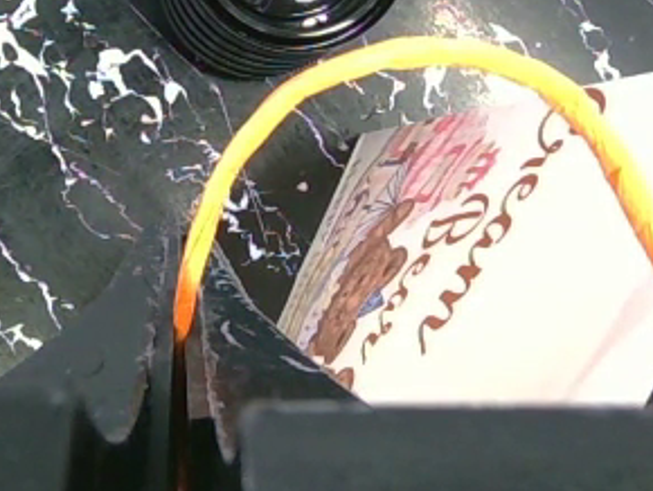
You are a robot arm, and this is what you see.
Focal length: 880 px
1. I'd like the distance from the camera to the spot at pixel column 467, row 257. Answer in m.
0.251 m
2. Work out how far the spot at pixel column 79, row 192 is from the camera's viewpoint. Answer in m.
0.379 m
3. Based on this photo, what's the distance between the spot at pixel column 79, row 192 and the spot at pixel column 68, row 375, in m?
0.307 m
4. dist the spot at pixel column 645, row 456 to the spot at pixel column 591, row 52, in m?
0.438 m
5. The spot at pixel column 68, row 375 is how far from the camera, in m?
0.086 m
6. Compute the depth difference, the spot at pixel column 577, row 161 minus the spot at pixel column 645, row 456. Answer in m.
0.201 m
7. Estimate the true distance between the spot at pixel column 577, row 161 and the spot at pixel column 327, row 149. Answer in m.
0.185 m
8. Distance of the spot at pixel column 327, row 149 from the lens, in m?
0.410 m
